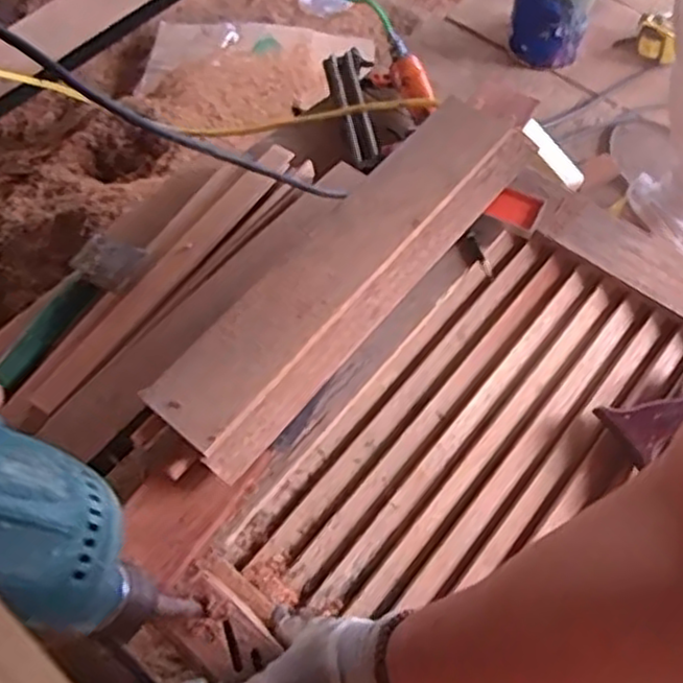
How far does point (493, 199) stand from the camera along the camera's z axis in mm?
634

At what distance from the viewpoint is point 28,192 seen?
6.155ft

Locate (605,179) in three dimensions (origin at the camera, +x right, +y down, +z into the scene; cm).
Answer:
(33.5, -20.6, 88.9)

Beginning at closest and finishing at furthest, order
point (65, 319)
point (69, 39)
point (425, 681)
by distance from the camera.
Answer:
point (425, 681) → point (65, 319) → point (69, 39)

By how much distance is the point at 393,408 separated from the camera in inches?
23.99

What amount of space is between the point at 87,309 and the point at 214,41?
71.80 inches

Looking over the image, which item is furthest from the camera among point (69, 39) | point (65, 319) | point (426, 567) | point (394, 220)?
point (69, 39)

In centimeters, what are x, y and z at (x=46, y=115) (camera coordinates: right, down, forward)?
(-81.4, -63.7, 212.4)

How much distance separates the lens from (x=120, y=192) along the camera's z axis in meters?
1.680

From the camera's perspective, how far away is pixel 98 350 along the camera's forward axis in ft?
2.569

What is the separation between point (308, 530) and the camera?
22.55 inches

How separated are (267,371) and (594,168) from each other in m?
0.554

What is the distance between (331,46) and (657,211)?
72.08 inches

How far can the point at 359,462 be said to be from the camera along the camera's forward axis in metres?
0.592

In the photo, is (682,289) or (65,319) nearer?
(682,289)

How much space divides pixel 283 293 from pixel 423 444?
164mm

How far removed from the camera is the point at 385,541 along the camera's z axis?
564 mm

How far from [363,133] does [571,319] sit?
1.376 feet

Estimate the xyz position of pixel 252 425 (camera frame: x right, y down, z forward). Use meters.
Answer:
(-0.063, 0.061, 0.564)

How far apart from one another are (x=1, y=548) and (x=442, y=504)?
13.82 inches

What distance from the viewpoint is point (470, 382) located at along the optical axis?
61.0cm

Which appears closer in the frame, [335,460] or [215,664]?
[215,664]

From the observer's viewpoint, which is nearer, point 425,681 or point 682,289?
point 425,681
